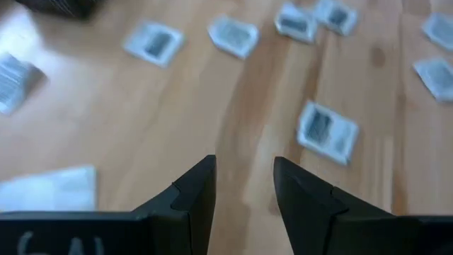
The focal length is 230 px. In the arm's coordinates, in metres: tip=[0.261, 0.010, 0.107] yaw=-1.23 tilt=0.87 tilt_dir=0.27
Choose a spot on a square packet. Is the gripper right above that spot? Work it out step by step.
Square packet: at (326, 132)
Going straight down, the gripper lands at: (229, 212)
Offset right in the picture ≈ 0.104 m
Offset up in the picture ≈ 0.081 m
Picture right, in the arm's axes = (cos(yaw), sin(yaw)) = (cos(-1.23), sin(-1.23)) = (0.334, -0.942)
Picture up, in the arm's axes = (-sin(yaw), cos(yaw)) = (0.942, 0.334)
Move = offset right * picture right + offset up * picture up = 0.104 * (0.334, -0.942) + 0.081 * (0.942, 0.334) = (0.111, -0.071) m
Goal = tip + move = (0.261, 0.010) + (0.111, -0.071) = (0.372, -0.061) m
Distance to move = sqrt(0.111^2 + (-0.071)^2) = 0.132 m
Lined up (within 0.02 m)? 0.132 >= 0.02, so no
